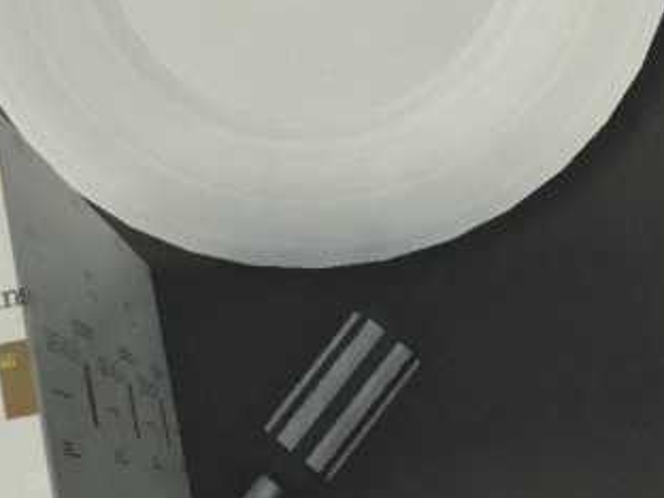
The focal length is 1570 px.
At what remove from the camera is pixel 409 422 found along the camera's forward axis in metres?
0.46

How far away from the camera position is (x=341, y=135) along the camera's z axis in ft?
1.53

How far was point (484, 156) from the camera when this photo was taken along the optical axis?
0.46 m

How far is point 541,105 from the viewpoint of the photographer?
0.46 m

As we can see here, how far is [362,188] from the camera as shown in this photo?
1.508 feet

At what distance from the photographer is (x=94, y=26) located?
1.554 ft
